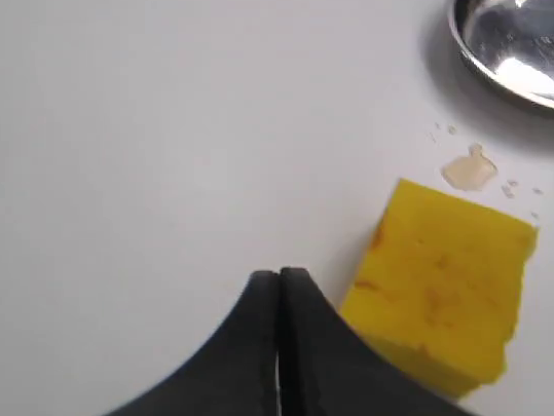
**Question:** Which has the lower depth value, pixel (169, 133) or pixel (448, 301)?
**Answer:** Pixel (448, 301).

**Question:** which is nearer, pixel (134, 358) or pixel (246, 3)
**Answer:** Pixel (134, 358).

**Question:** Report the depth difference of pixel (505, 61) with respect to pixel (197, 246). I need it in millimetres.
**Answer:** 81 mm.

